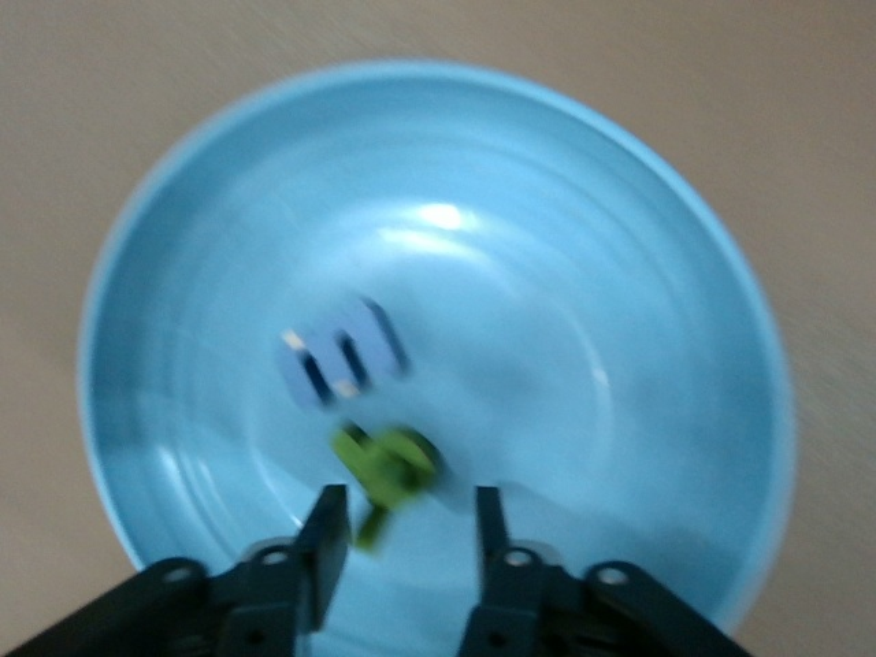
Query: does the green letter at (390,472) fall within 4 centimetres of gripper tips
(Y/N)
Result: Y.
